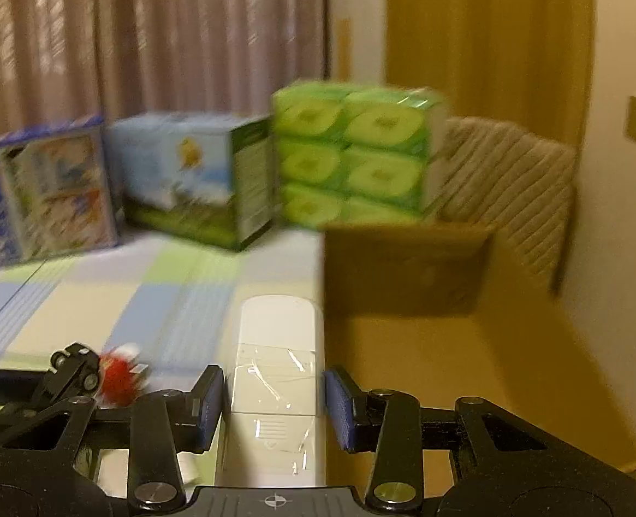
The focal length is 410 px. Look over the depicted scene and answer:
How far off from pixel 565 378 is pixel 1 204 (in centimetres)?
79.7

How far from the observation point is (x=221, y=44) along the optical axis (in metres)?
1.357

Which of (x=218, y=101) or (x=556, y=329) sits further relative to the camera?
(x=218, y=101)

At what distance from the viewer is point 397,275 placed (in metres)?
0.483

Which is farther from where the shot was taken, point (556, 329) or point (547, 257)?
point (547, 257)

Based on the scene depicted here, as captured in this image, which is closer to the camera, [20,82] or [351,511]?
[351,511]

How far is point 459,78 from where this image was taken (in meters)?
0.715

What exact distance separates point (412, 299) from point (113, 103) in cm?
137.4

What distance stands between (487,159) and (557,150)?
179 millimetres

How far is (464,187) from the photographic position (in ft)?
2.504

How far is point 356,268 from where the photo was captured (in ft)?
1.571

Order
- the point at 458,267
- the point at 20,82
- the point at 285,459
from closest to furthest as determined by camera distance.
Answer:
the point at 285,459 → the point at 458,267 → the point at 20,82

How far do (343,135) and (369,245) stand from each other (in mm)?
219

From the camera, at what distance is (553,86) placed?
729 mm

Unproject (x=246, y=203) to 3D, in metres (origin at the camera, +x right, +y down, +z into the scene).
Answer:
(-0.111, -0.087, 0.631)

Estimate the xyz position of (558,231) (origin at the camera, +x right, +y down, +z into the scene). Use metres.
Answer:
(0.543, -0.065, 0.803)

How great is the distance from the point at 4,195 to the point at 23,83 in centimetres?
123.0

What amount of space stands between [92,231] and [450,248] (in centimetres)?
56.1

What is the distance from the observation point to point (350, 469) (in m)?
0.320

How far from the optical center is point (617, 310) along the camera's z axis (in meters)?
0.701

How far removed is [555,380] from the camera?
308 mm

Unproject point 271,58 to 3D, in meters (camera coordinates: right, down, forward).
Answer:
(-0.159, -0.747, 1.394)

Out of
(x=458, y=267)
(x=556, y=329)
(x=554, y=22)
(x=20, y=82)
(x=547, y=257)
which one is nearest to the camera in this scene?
(x=556, y=329)
